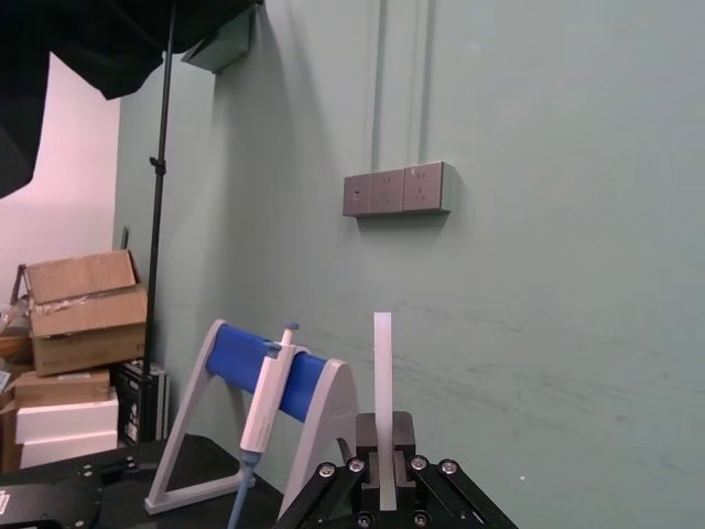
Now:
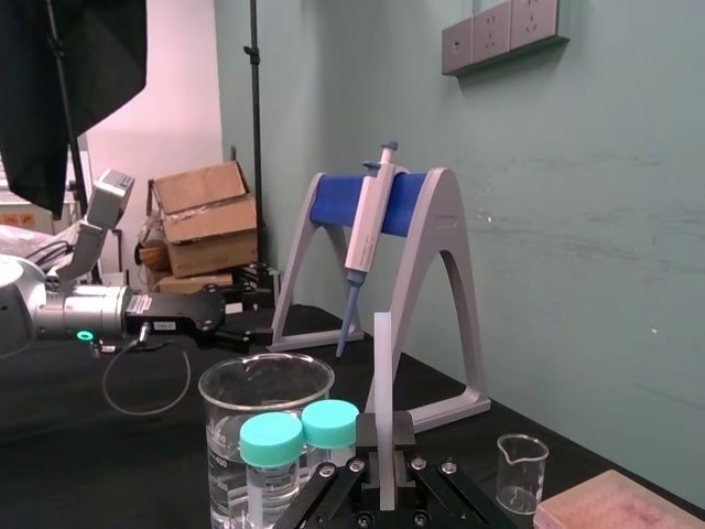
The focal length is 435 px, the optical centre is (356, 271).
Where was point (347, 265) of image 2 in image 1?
[243, 445]
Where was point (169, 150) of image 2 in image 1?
[49, 225]
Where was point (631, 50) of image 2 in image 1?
[497, 233]
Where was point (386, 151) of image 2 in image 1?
[287, 332]
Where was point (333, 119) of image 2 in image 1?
[236, 228]
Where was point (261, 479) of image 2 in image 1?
out of view
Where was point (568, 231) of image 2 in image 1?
[451, 377]
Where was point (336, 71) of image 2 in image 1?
[243, 183]
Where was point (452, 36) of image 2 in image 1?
[353, 185]
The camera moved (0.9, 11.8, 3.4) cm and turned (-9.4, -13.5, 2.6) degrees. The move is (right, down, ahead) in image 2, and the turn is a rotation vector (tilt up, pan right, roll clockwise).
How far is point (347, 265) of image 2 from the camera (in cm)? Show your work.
In image 1: (243, 445)
Lens distortion: small
Without the rotation = (243, 445) rotated by (9.4, 13.5, -2.6) degrees = (357, 365)
Parallax in y = 365 − 265 = 100 px
Pixels from centre = 365 − 271 = 94 px
Depth = (focal length × move down − pixels from centre × move ahead) / parallax = (435 × 11.8 − 94 × 3.4) / 100 = (5133 − 319.6) / 100 = 4813.4 / 100 = 48.1 cm
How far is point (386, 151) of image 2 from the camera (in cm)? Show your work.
In image 1: (287, 332)
Lens distortion: small
Without the rotation = (287, 332) rotated by (9.4, 13.5, -2.6) degrees = (392, 260)
Parallax in y = 260 − 151 = 109 px
Pixels from centre = 260 − 271 = -11 px
Depth = (focal length × move down − pixels from centre × move ahead) / parallax = (435 × 11.8 − (-11) × 3.4) / 109 = (5133 − (-37.4)) / 109 = 5170.4 / 109 = 47.4 cm
